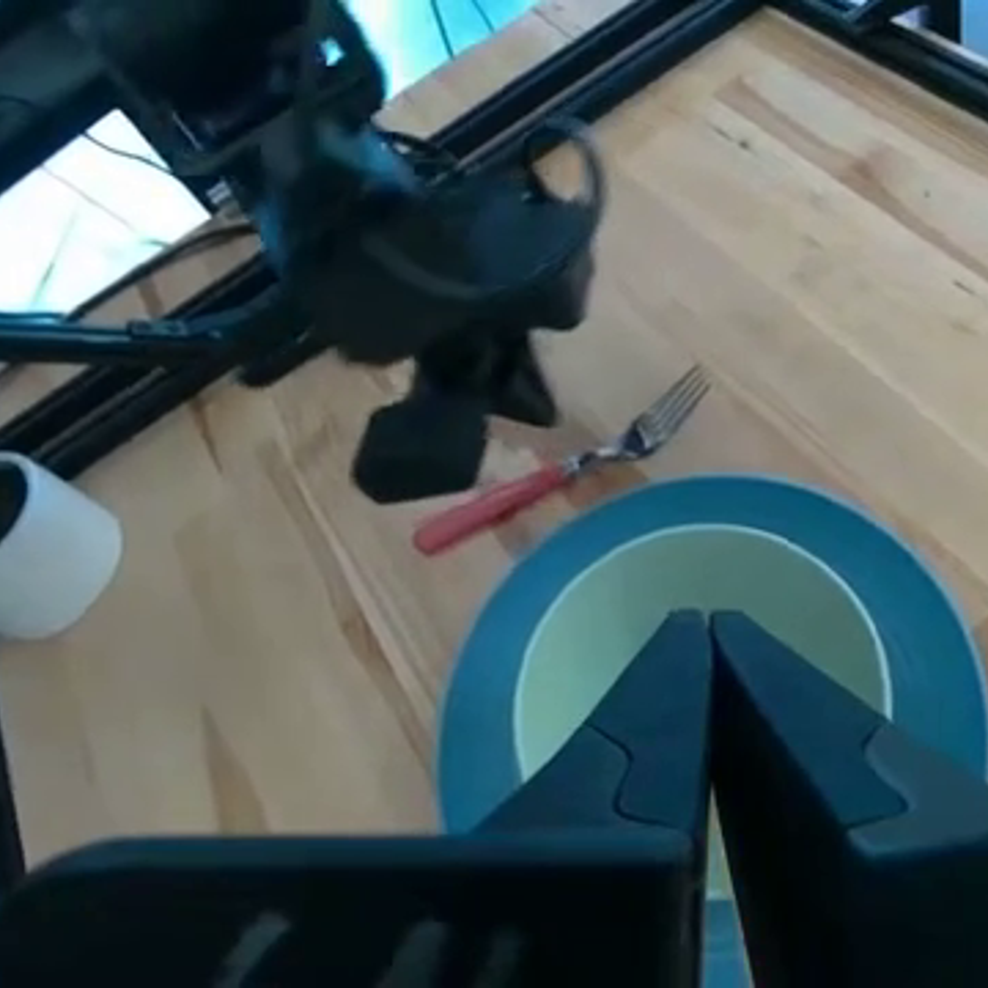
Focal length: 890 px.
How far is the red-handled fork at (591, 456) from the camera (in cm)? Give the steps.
Actual span ≈ 19.0 cm
Endpoints: (425, 553), (706, 391)
Apparent span = √((706 - 425)² + (553 - 391)²) = 324 px
Distance from the camera = focal length × actual span / apparent span = 890 × 19.0 / 324 = 52.2 cm
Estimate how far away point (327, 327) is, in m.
0.307
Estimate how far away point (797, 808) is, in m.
0.068
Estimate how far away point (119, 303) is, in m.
0.730
